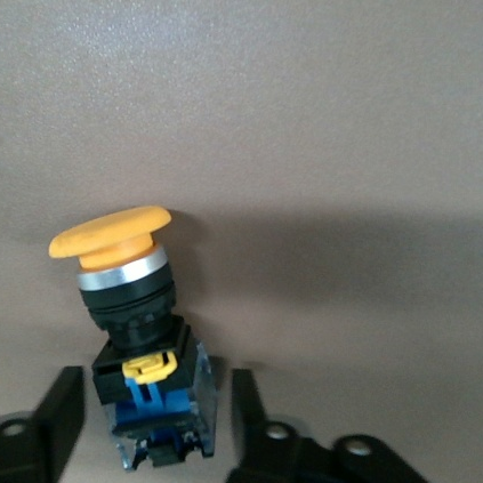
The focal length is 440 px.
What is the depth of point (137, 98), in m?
0.15
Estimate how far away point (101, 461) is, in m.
0.18
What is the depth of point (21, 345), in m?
0.17
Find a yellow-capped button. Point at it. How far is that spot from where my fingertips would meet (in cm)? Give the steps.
Where the fingertips would meet: pixel (159, 391), depth ≈ 16.4 cm
Yellow-capped button: pixel (106, 242), depth ≈ 12.5 cm
Forward = object depth − fingertip depth = 12.5 − 16.4 = -3.9 cm
Right of the fingertips ≈ -1.2 cm
Down from the fingertips ≈ -5.6 cm
Straight-line distance = √(forward² + right² + down²) = √((-3.9)² + (-1.2)² + (-5.6)²) = 6.9 cm
